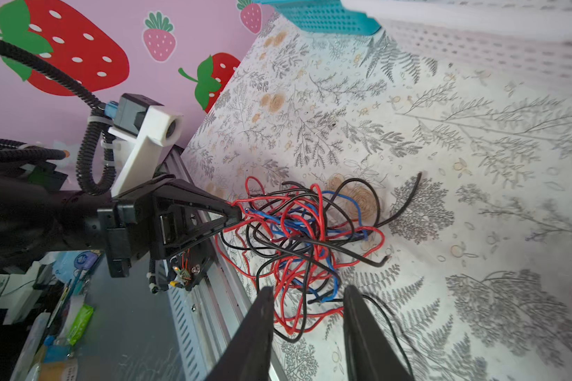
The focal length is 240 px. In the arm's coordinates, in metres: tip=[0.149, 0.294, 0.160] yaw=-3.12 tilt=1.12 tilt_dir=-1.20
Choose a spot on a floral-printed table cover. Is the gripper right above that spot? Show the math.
Floral-printed table cover: pixel (511, 282)
Spot straight below the gripper: (409, 307)
Error right in the image ≈ 0.075 m
Error up in the image ≈ 0.013 m
Image right, in the arm's axes = (cos(yaw), sin(yaw)) = (cos(-3.12), sin(-3.12)) = (-1.000, -0.022)
Image up, in the arm's axes = (-sin(yaw), cos(yaw)) = (0.022, -1.000)
Move = error right · image right + error up · image up = 0.075 · (-1.000, -0.022) + 0.013 · (0.022, -1.000) = (-0.075, -0.015) m
Goal = tip + move = (0.149, 0.294) + (-0.075, -0.015) = (0.074, 0.279) m
Distance to move = √((-0.075)² + (-0.015)²) = 0.076 m
Lined up (within 0.02 m)? 0.076 ≥ 0.02, so no
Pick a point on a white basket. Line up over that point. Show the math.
White basket: pixel (550, 22)
Spot straight below the gripper: (409, 307)
Error right in the image ≈ 0.128 m
Error up in the image ≈ 0.116 m
Image right, in the arm's axes = (cos(yaw), sin(yaw)) = (cos(-3.12), sin(-3.12)) = (-1.000, -0.022)
Image up, in the arm's axes = (-sin(yaw), cos(yaw)) = (0.022, -1.000)
Move = error right · image right + error up · image up = 0.128 · (-1.000, -0.022) + 0.116 · (0.022, -1.000) = (-0.125, -0.119) m
Goal = tip + move = (0.149, 0.294) + (-0.125, -0.119) = (0.024, 0.175) m
Distance to move = √((-0.125)² + (-0.119)²) = 0.173 m
Already lined up (within 0.02 m)? 0.173 ≥ 0.02, so no
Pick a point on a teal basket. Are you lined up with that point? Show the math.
Teal basket: pixel (310, 12)
Spot straight below the gripper: (409, 307)
Error right in the image ≈ -0.045 m
Error up in the image ≈ 0.378 m
Image right, in the arm's axes = (cos(yaw), sin(yaw)) = (cos(-3.12), sin(-3.12)) = (-1.000, -0.022)
Image up, in the arm's axes = (-sin(yaw), cos(yaw)) = (0.022, -1.000)
Move = error right · image right + error up · image up = -0.045 · (-1.000, -0.022) + 0.378 · (0.022, -1.000) = (0.053, -0.377) m
Goal = tip + move = (0.149, 0.294) + (0.053, -0.377) = (0.202, -0.083) m
Distance to move = √(0.053² + (-0.377)²) = 0.381 m
Lined up (within 0.02 m)? 0.381 ≥ 0.02, so no
